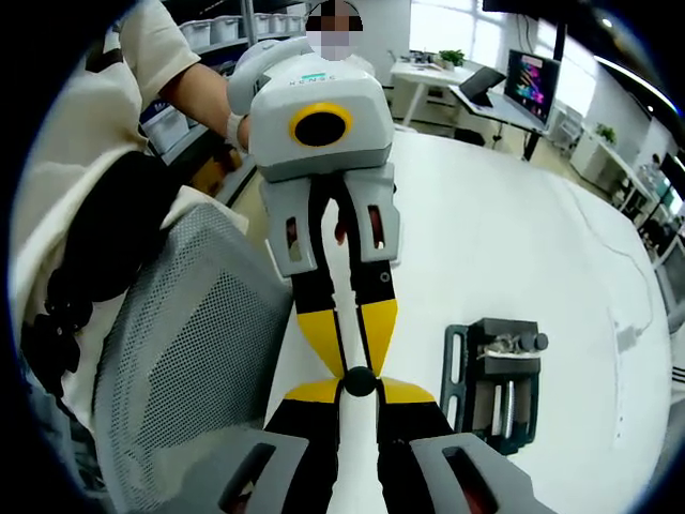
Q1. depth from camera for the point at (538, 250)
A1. 29.9 centimeters.

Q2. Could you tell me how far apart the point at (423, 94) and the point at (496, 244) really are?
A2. 270.8 centimeters.

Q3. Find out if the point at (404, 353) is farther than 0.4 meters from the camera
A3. No.

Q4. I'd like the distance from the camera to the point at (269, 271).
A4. 25.3 centimeters.

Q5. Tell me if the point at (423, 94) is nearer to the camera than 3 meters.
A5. Yes.

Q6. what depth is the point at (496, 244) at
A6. 30.6 centimeters.

